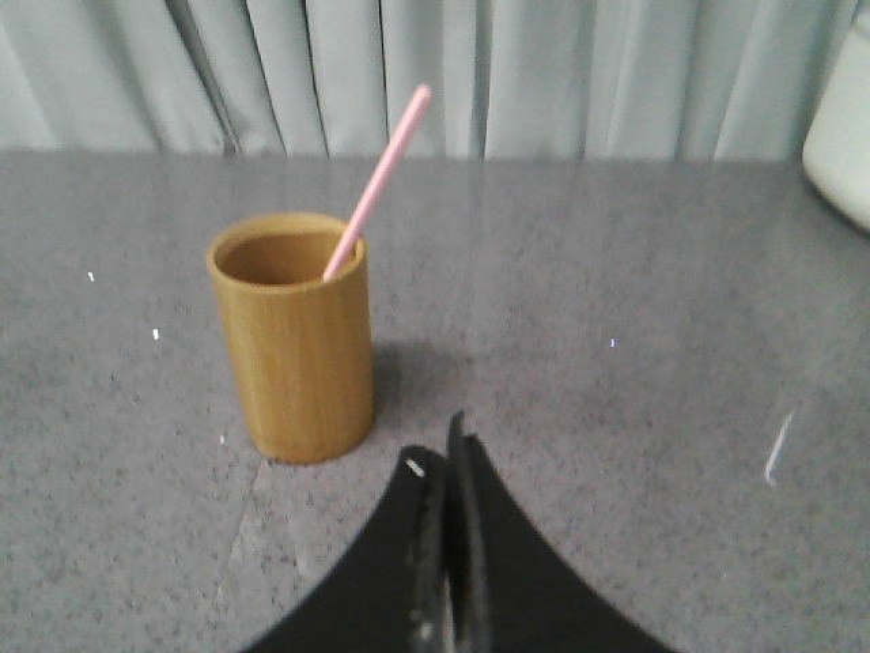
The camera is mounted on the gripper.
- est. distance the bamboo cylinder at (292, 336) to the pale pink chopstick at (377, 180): 9.1 centimetres
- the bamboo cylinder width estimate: 7.6 centimetres
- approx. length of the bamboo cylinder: 14.5 centimetres
